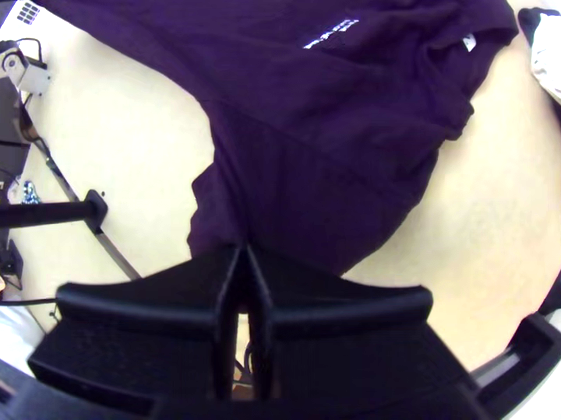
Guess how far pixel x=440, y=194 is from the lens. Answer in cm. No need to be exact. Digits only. 25
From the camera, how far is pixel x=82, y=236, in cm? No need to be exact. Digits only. 33
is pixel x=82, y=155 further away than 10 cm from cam yes
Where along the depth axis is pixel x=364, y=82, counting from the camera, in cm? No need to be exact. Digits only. 22
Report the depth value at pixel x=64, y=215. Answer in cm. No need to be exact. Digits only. 26
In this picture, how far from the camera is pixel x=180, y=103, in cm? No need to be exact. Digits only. 28
